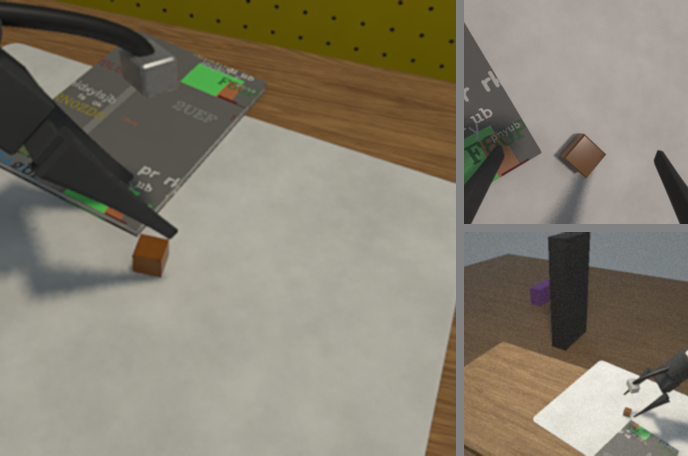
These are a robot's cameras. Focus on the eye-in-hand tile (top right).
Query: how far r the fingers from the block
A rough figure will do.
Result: ~3 centimeters
